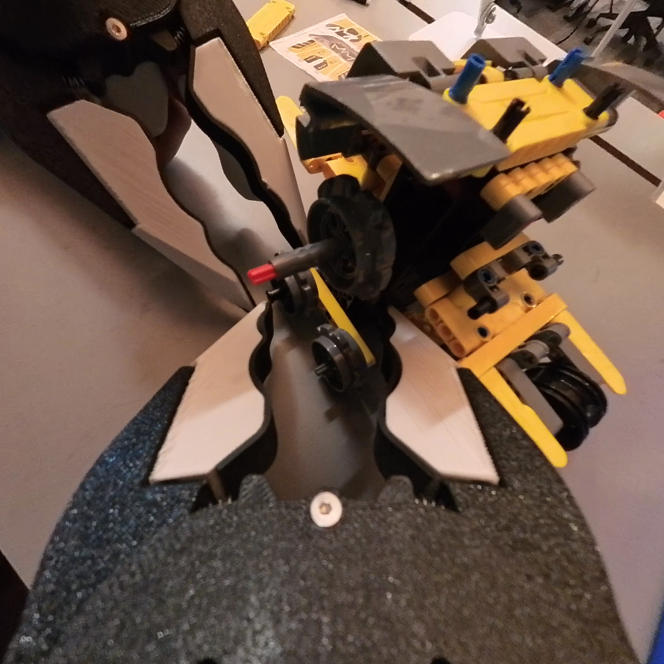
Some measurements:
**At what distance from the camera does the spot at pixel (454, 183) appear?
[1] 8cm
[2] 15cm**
1

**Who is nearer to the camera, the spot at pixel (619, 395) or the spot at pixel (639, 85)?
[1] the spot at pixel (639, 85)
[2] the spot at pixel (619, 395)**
1

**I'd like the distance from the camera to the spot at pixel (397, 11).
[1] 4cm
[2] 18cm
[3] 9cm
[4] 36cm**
4

